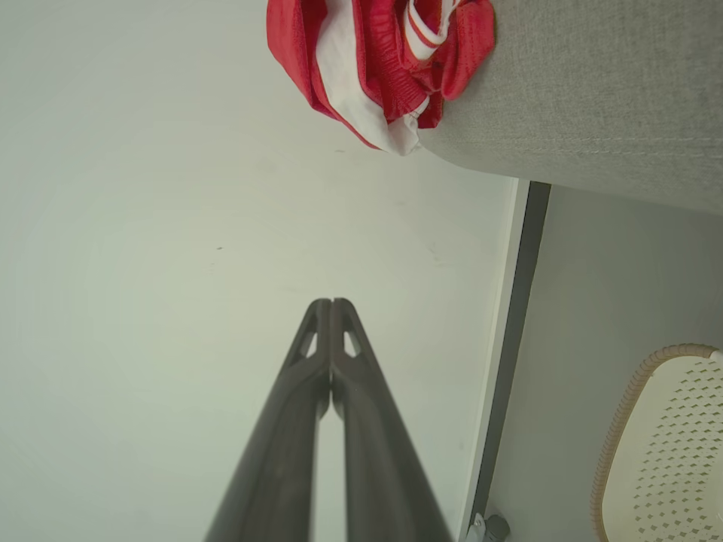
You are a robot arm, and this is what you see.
Input: distance camera point (653, 491)
Tell me briefly.
Output: 41.5 centimeters, roughly.
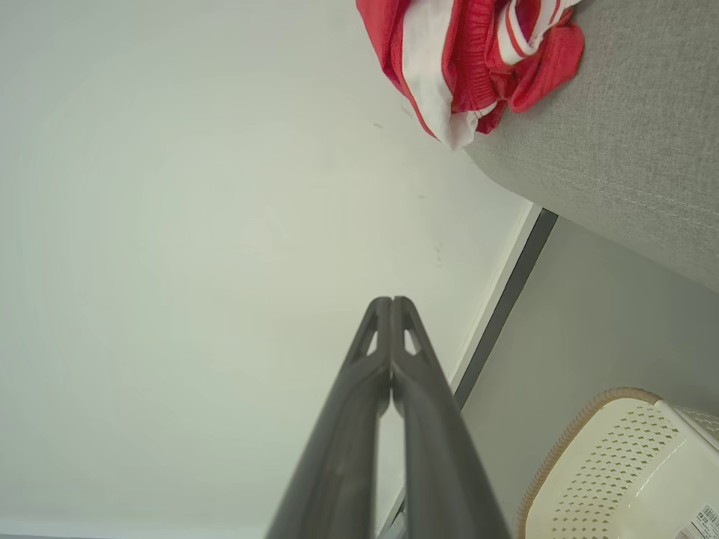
Input: distance camera point (437, 155)
Tell me briefly.
Output: 61.3 centimeters, roughly.
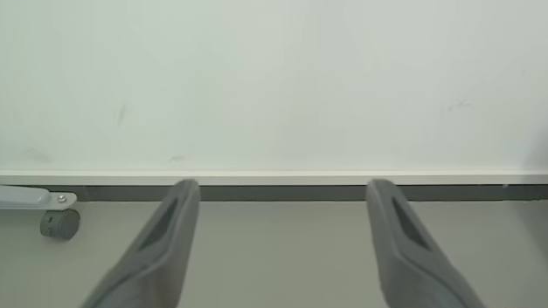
Input: distance camera point (311, 299)
Tell me briefly.
Output: 66.0 centimeters, roughly.
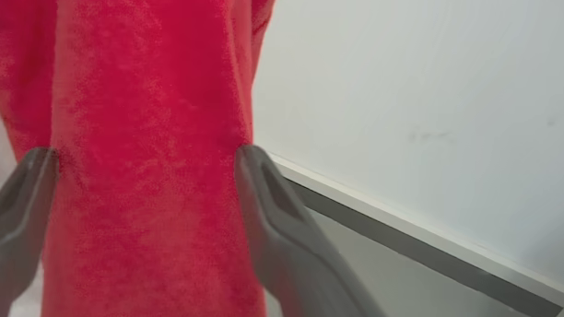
Input: distance camera point (457, 184)
Tell me briefly.
Output: 65.6 centimeters, roughly.
